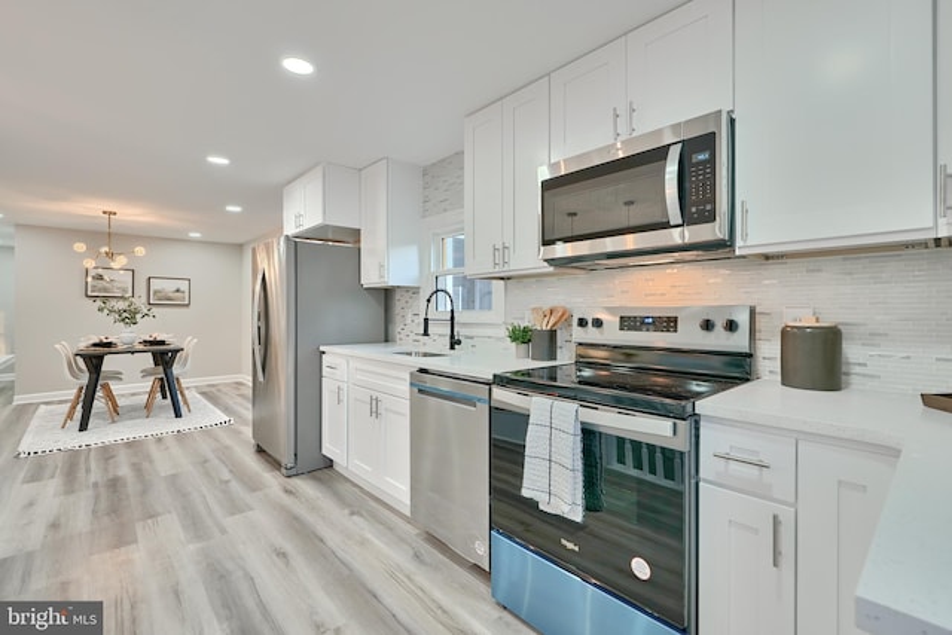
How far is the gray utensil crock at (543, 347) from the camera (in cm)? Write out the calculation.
Edges: (543, 329), (543, 361)
Real size ≈ 17.1 cm
Size in pixels = 361 − 329 = 32 px
Focal length ≈ 450 px
Distance = focal length × real size ÷ size in pixels = 450 × 17.1 ÷ 32 = 240.5 cm
